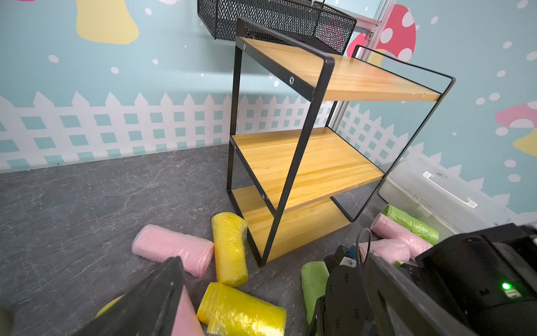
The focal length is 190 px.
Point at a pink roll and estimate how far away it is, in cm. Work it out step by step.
Position in the image: (159, 243)
Opposite edges: (137, 234), (209, 261)
Size in the image = √((209 - 137)² + (261 - 234)²) = 77 px
Actual size ≈ 13.9 cm
Depth = focal length · actual size / size in the image = 190 · 13.9 / 77 = 34.3 cm
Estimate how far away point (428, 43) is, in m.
0.620
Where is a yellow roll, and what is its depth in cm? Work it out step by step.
Position in the image: (230, 225)
Opposite edges: (214, 249), (244, 249)
Size in the image = 244 - 214 = 30 px
Actual size ≈ 5.7 cm
Depth = focal length · actual size / size in the image = 190 · 5.7 / 30 = 36.1 cm
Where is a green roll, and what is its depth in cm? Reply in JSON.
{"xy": [418, 228], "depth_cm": 50.2}
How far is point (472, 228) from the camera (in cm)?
45.7
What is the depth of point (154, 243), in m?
0.338
